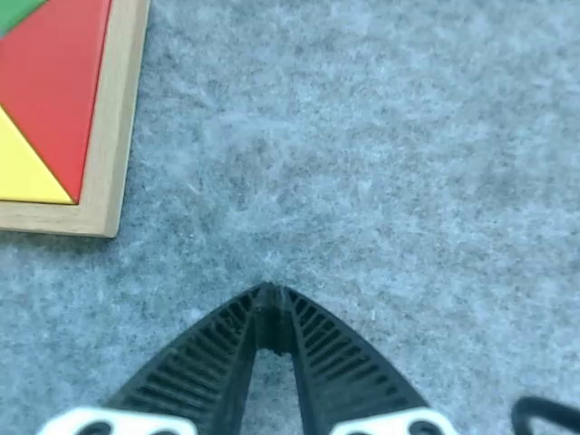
3D distance between the spot at pixel (159, 220) and the spot at pixel (392, 77) - 9.2 centimeters
the spot at pixel (217, 287)–the spot at pixel (110, 256) distance - 3.8 centimeters
real distance the spot at pixel (53, 332) to the spot at pixel (505, 209) - 15.1 centimeters
the spot at pixel (374, 250) z distance from camera - 13.0 centimeters
depth of the spot at pixel (217, 287) - 13.3 centimeters
the spot at pixel (53, 332) depth value - 13.5 centimeters
camera depth of the spot at pixel (159, 220) - 13.8 centimeters
depth of the spot at pixel (110, 256) - 13.7 centimeters
